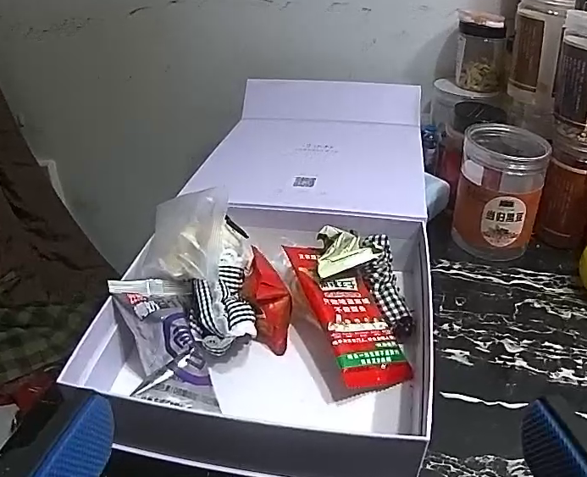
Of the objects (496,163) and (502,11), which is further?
(502,11)

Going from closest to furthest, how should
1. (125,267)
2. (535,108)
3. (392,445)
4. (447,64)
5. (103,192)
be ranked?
(392,445)
(535,108)
(447,64)
(103,192)
(125,267)

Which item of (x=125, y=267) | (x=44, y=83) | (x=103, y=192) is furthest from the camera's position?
(x=125, y=267)

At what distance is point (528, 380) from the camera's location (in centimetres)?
35.0

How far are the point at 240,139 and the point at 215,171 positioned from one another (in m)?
0.09

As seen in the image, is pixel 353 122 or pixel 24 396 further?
pixel 24 396

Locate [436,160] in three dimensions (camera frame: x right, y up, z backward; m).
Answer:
(0.170, 0.093, -0.599)

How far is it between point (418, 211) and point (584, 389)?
20.4 cm

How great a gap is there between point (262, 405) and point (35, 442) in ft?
0.87

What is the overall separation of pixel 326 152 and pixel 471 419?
31.4cm

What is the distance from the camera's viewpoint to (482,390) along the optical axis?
1.139ft

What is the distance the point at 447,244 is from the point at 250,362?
23.9cm

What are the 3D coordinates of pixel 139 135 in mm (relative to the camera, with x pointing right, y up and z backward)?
(-254, 170, -820)

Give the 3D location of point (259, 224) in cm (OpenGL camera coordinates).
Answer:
(-3.0, 1.2, -45.9)

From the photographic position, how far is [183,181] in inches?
33.04

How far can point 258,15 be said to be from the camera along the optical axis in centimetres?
65.5

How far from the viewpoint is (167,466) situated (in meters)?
0.30

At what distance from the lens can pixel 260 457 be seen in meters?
0.29

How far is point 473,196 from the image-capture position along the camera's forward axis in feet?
1.50

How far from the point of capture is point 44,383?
0.70m

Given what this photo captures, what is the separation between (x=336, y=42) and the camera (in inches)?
25.46

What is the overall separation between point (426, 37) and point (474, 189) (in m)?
0.26

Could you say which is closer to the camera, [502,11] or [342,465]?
[342,465]
